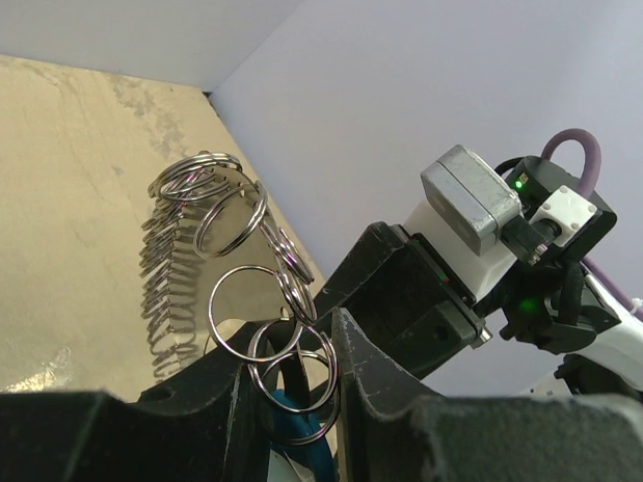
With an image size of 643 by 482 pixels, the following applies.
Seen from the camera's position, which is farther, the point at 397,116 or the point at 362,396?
the point at 397,116

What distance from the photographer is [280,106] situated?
0.879 meters

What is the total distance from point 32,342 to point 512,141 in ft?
2.511

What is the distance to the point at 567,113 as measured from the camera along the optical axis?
2.270ft

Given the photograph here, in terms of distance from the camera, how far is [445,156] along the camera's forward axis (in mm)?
180

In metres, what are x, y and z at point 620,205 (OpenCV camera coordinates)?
(0.521, -0.062, 0.690)

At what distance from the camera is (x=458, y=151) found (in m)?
0.179

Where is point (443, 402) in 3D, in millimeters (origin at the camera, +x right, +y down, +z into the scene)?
(10, 13, 33)

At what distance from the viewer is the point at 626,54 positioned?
64.4cm

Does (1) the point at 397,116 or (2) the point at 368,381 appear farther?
(1) the point at 397,116

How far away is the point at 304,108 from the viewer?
2.825 feet

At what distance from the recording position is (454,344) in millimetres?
194

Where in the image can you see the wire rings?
[261,315]

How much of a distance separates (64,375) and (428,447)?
17.43 inches

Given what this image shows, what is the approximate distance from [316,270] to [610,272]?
0.556 meters

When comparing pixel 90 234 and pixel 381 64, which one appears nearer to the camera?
pixel 90 234

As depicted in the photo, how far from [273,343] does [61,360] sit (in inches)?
14.22

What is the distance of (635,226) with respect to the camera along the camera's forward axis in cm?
69.2
